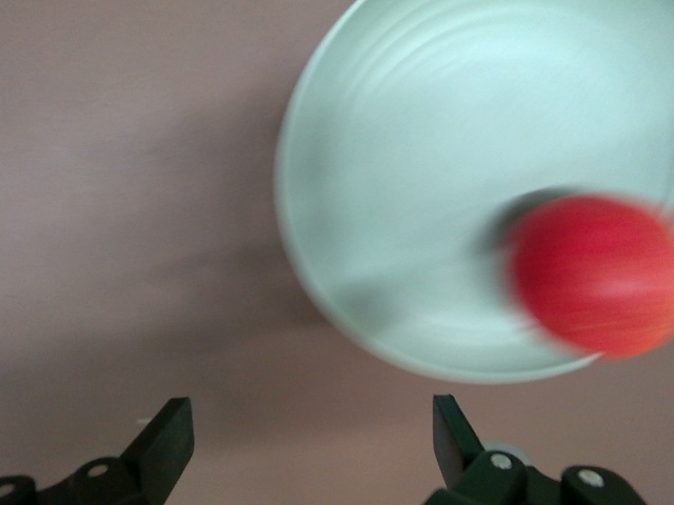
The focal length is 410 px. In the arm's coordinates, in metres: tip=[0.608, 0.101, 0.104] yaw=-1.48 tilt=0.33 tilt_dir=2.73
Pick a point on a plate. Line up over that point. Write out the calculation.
Plate: pixel (399, 190)
Spot straight below the gripper: (343, 296)
Gap right in the picture ≈ 0.031 m
Gap up in the picture ≈ 0.062 m
Picture right, in the arm's axes = (cos(yaw), sin(yaw)) = (cos(-1.48), sin(-1.48)) = (0.091, -0.996)
Picture up, in the arm's axes = (-sin(yaw), cos(yaw)) = (0.996, 0.091)
Move = gap right · picture right + gap up · picture up = 0.031 · (0.091, -0.996) + 0.062 · (0.996, 0.091) = (0.065, -0.025) m
New position = tip + move = (0.608, 0.101) + (0.065, -0.025) = (0.673, 0.076) m
Length of the move = √(0.065² + (-0.025)²) = 0.070 m
Lined up before the move (within 0.02 m)? 0.070 ≥ 0.02, so no
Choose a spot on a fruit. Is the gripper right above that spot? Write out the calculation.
Fruit: pixel (596, 276)
Spot straight below the gripper: (343, 296)
Gap right in the picture ≈ 0.112 m
Gap up in the picture ≈ 0.045 m
Picture right, in the arm's axes = (cos(yaw), sin(yaw)) = (cos(-1.48), sin(-1.48)) = (0.091, -0.996)
Picture up, in the arm's axes = (-sin(yaw), cos(yaw)) = (0.996, 0.091)
Move = gap right · picture right + gap up · picture up = 0.112 · (0.091, -0.996) + 0.045 · (0.996, 0.091) = (0.055, -0.107) m
New position = tip + move = (0.608, 0.101) + (0.055, -0.107) = (0.663, -0.006) m
Length of the move = √(0.055² + (-0.107)²) = 0.120 m
Lined up (within 0.02 m)? 0.120 ≥ 0.02, so no
